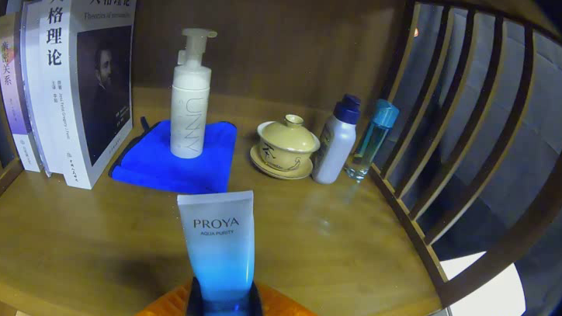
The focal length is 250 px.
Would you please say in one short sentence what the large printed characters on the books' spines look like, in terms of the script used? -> They look like Chinese characters.
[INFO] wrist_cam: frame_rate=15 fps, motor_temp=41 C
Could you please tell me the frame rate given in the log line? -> 15 fps
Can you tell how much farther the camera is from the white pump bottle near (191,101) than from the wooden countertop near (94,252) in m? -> Roughly 0.094 m.
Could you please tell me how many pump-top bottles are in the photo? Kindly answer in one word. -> One
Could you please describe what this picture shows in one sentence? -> The picture shows a wooden surface with books, a pump bottle on a blue cloth, a lidded tea bowl on a saucer, two other bottles, and a PROYA tube in the foreground.
